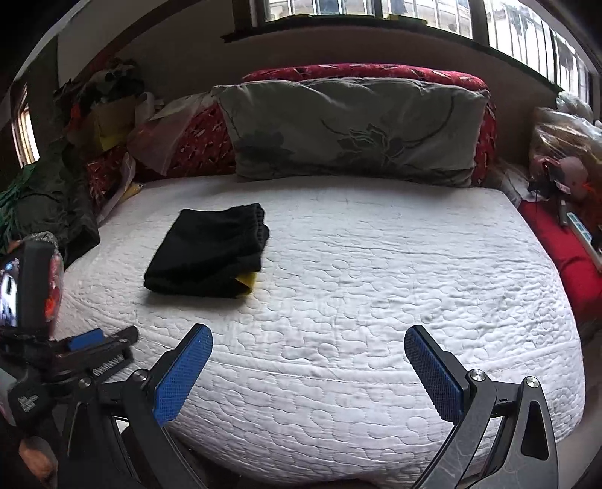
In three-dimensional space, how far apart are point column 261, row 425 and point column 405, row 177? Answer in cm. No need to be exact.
Around 56 centimeters
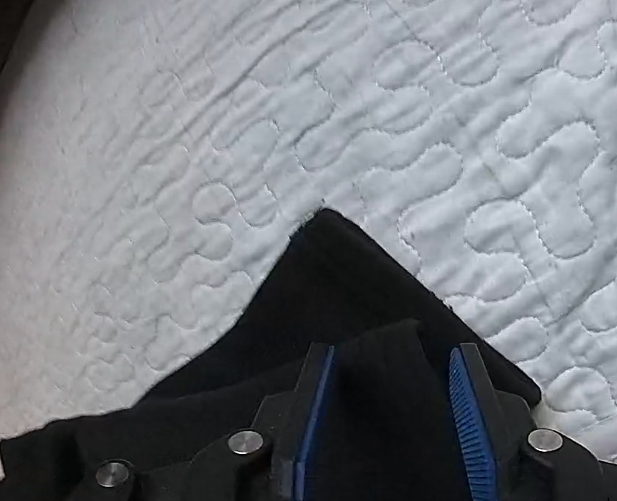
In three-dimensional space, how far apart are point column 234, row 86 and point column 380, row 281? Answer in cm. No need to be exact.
Around 11 centimeters
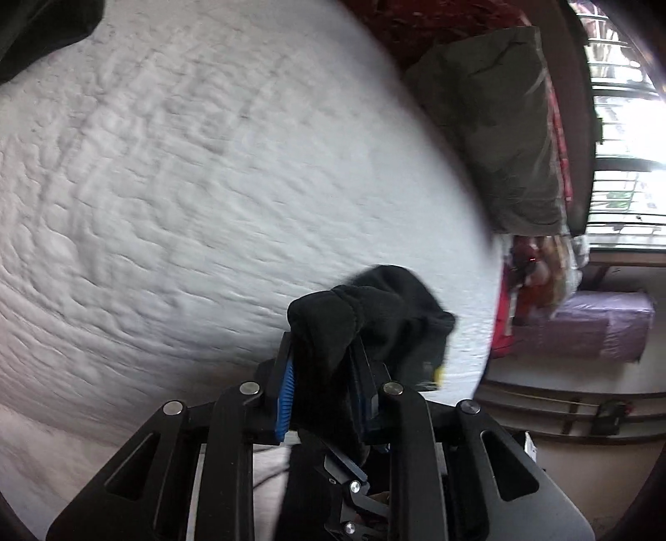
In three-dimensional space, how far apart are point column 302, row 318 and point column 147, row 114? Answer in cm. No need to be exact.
Around 16 centimeters
